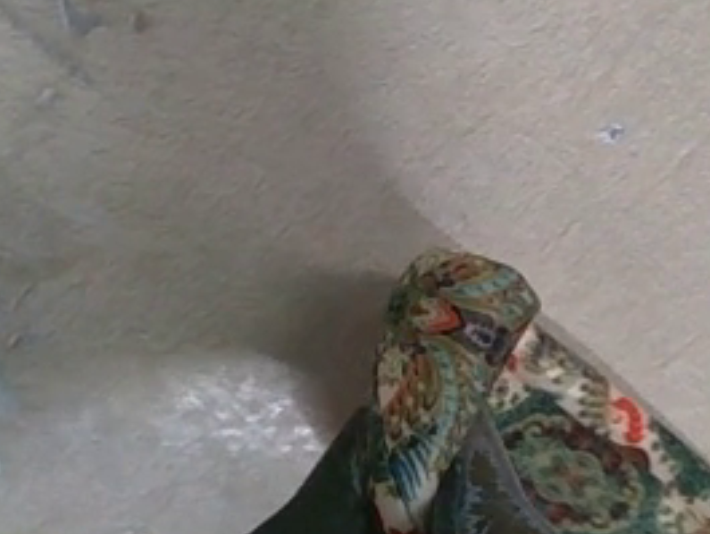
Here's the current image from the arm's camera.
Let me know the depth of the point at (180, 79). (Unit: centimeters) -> Approx. 14.3cm.
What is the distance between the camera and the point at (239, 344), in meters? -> Approx. 0.159m.
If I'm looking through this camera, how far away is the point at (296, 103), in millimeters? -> Approx. 148mm.
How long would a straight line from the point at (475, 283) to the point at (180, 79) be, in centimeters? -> Approx. 4.6cm.
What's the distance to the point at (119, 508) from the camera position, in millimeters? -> Approx. 163mm.
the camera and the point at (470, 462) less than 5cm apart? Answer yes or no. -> No.
